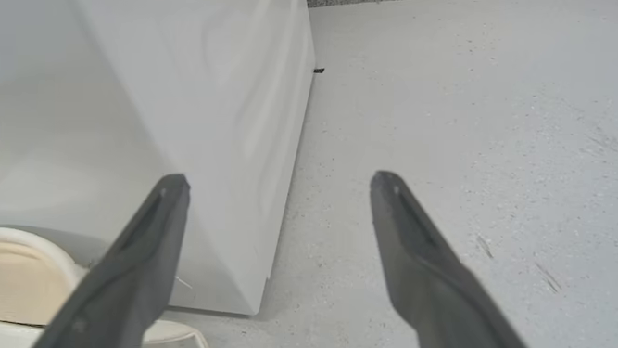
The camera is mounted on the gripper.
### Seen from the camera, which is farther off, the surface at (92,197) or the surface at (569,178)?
surface at (569,178)

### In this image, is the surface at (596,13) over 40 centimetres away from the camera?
yes

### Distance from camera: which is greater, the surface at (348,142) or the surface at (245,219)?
surface at (348,142)

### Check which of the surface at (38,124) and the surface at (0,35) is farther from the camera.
surface at (38,124)

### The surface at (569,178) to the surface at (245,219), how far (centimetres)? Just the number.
41.3

